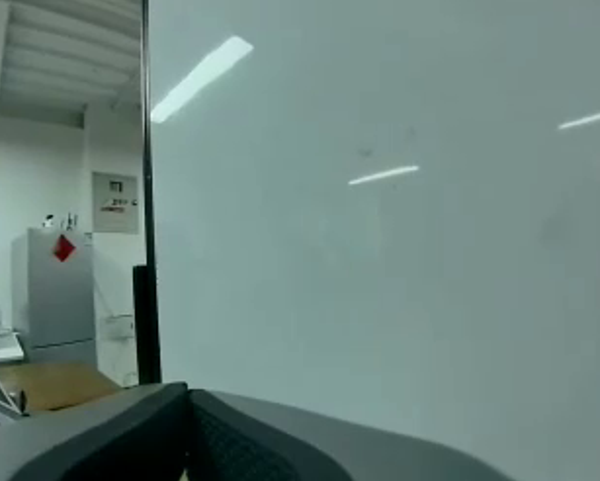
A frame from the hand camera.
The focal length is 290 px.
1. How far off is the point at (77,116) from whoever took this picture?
About 81.8 inches.
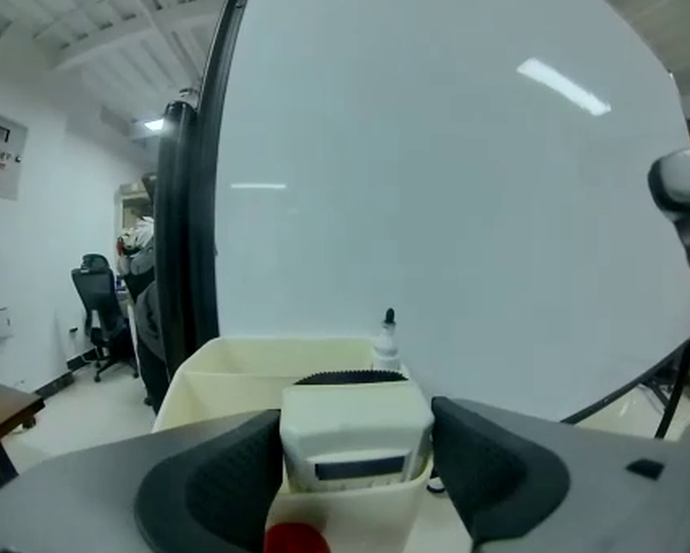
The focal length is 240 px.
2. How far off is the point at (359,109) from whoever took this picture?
About 16.9 inches.
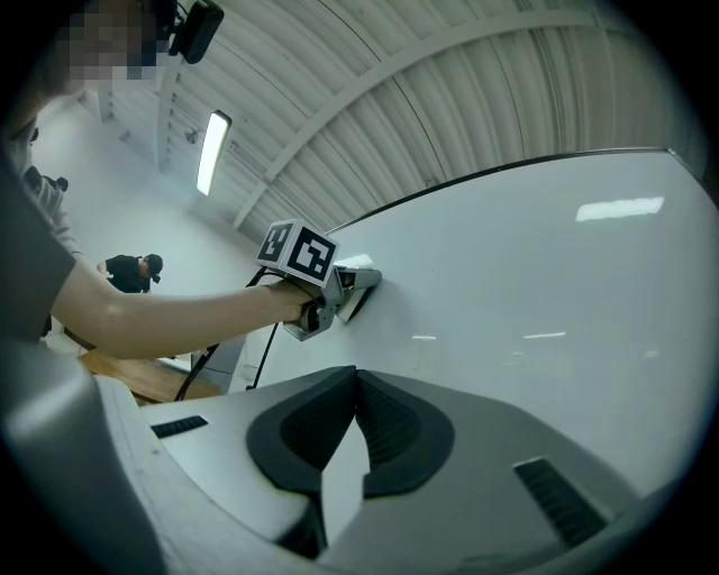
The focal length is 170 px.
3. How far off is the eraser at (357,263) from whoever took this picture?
About 14.8 inches.
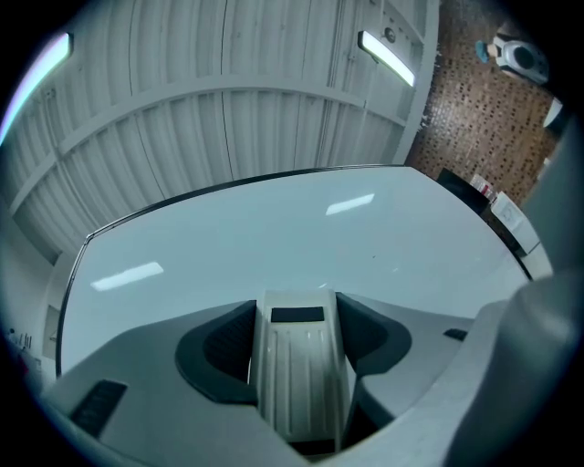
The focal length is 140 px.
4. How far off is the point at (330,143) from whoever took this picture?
About 60.1 inches.
